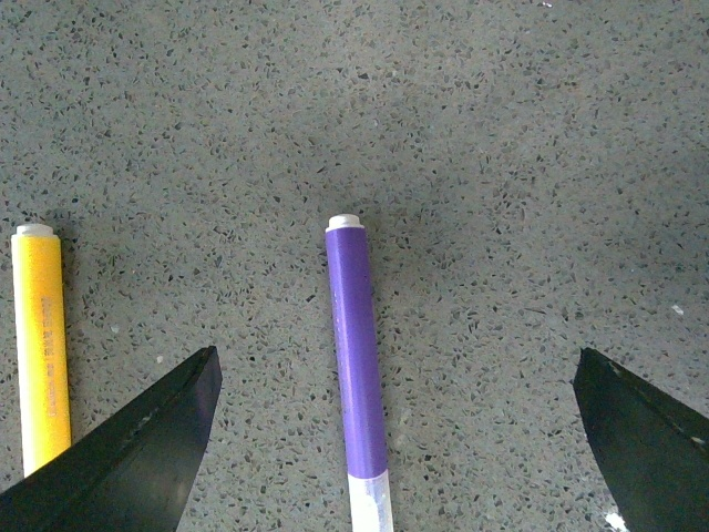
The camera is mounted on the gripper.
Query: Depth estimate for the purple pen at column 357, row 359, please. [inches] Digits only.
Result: 6.4
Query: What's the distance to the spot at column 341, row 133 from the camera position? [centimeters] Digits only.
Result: 17.6
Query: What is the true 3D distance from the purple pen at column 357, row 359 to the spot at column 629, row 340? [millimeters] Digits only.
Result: 103
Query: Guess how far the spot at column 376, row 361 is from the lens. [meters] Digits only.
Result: 0.163
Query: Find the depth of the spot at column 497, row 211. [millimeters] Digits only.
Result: 171
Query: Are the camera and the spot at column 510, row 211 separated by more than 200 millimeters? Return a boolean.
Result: false
